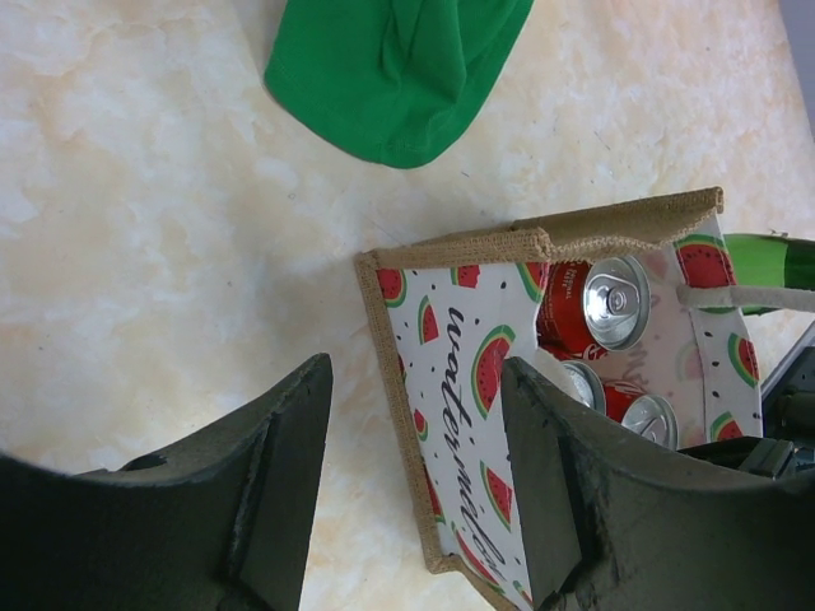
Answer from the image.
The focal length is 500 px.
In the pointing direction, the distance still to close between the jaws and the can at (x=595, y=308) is 8.3 centimetres.
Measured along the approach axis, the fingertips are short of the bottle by 17.5 centimetres.
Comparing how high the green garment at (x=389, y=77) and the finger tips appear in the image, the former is higher.
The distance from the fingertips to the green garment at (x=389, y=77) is 22.2 centimetres.
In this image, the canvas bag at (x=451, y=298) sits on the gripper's right.
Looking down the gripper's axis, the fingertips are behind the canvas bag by 7.7 centimetres.
